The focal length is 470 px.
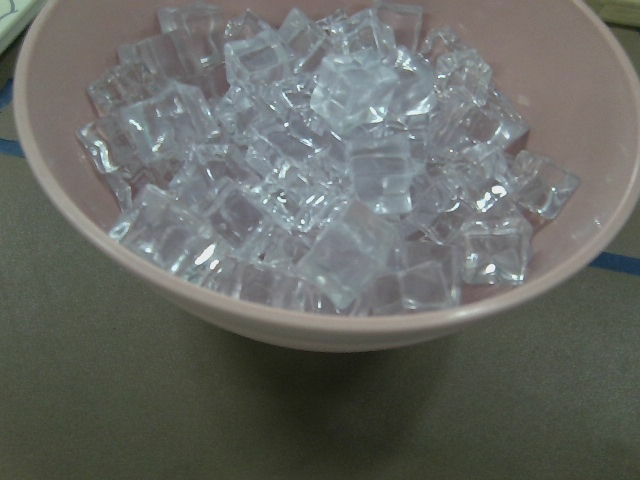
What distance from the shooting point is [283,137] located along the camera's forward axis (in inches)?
7.09

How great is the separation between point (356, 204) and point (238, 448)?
0.105 meters

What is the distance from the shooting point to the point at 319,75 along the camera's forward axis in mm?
188

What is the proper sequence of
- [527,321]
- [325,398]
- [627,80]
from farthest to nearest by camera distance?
[527,321]
[325,398]
[627,80]

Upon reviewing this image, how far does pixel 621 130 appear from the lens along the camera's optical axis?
0.513ft

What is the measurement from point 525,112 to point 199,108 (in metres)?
0.139

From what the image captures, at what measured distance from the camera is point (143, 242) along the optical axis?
137mm

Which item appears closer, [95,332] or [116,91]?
[116,91]

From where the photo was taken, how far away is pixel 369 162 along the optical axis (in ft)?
0.576

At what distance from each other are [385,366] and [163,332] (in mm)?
96

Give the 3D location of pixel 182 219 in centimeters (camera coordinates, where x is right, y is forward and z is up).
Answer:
(-4.3, 14.5, 0.7)

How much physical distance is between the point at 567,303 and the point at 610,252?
0.145ft

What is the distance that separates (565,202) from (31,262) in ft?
0.744

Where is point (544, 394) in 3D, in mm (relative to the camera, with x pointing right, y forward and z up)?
(95, 198, -65)

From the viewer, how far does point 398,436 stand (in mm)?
185

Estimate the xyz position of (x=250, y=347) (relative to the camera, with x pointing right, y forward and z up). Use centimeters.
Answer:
(-3.0, 19.9, -4.5)

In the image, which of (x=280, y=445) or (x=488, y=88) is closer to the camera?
(x=280, y=445)

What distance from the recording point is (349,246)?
0.143 meters

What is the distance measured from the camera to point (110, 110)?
17.3cm

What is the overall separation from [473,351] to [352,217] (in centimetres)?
10.0

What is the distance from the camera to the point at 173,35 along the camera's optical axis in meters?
0.195

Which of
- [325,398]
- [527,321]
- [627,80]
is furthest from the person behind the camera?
[527,321]

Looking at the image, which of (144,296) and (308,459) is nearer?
(308,459)
